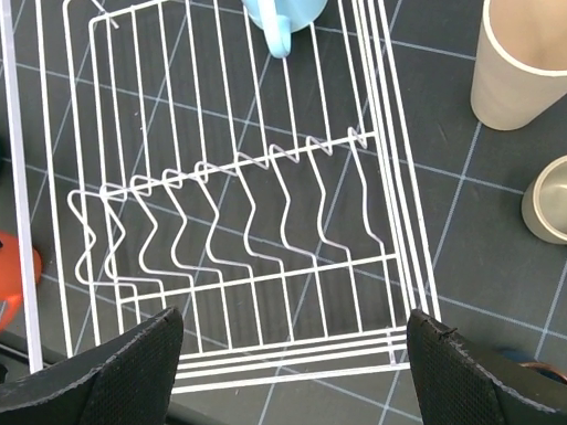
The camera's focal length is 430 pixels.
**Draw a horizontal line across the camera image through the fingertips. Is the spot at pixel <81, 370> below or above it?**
Below

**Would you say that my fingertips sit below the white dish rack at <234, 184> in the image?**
Yep

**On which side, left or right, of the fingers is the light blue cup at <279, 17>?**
Left

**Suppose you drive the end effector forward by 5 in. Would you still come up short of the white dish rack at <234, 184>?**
Yep

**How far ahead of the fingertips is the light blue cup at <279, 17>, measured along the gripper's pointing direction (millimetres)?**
312 mm

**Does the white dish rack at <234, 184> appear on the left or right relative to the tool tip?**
Left

